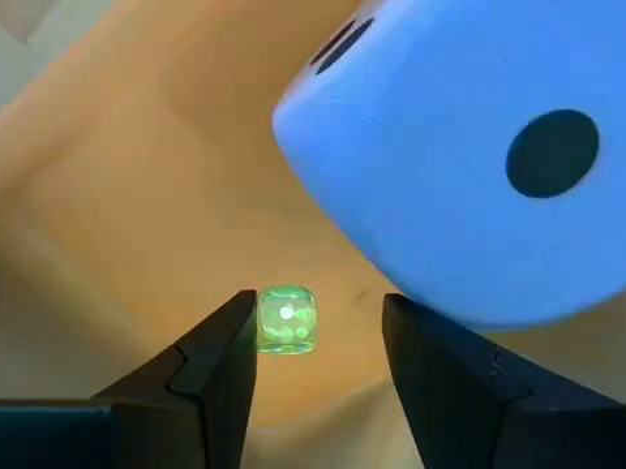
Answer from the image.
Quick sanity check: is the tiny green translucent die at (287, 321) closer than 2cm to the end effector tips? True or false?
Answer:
True
